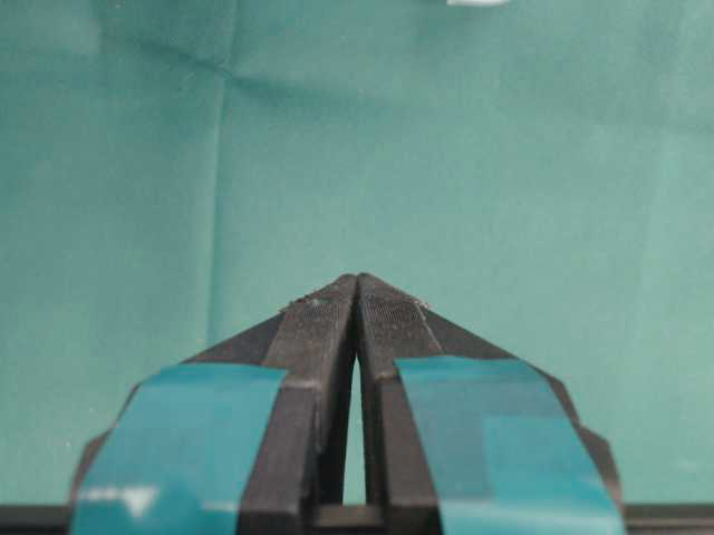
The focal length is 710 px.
measured distance pixel 289,281 to pixel 393,164 (inches): 2.7
pixel 679,123 camera depth (inches): 11.4
Euclidean pixel 462,20–pixel 679,123 (inches): 3.9
pixel 393,164 distance from viewpoint (inches): 11.9
pixel 462,20 z-depth (inches): 11.4
measured depth of pixel 83,378 (inches): 13.2
depth reading for pixel 289,281 (inches): 12.5
